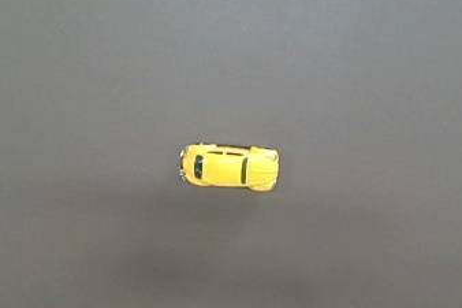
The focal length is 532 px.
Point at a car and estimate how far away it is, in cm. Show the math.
Position in the image: (230, 167)
Edges: (181, 163), (279, 170)
Apparent size = sqrt((279 - 181)^2 + (170 - 163)^2) = 98 px
Actual size ≈ 10.8 cm
Distance = focal length * actual size / apparent size = 532 * 10.8 / 98 = 58.6 cm
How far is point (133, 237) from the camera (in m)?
0.63
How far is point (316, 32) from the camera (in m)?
0.57
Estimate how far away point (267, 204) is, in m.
0.61
